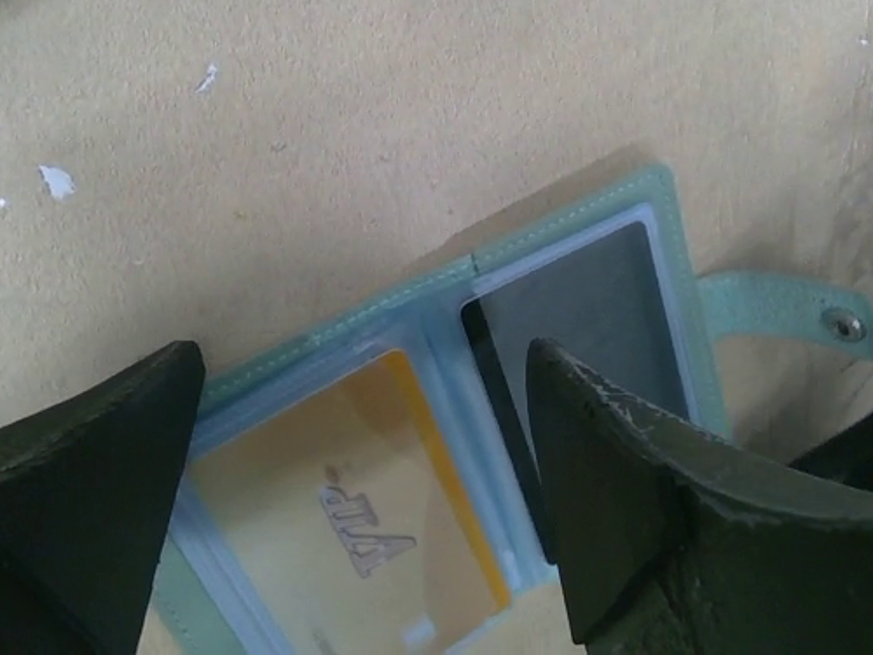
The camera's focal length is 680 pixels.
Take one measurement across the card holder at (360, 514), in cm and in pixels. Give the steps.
Actual span: about 20.4 cm
Opposite edges: (158, 603), (798, 279)
Apparent span = sqrt((798 - 158)^2 + (603 - 279)^2) = 717 px
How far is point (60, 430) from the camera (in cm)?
9.1
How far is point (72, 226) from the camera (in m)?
0.138
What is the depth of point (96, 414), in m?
0.097
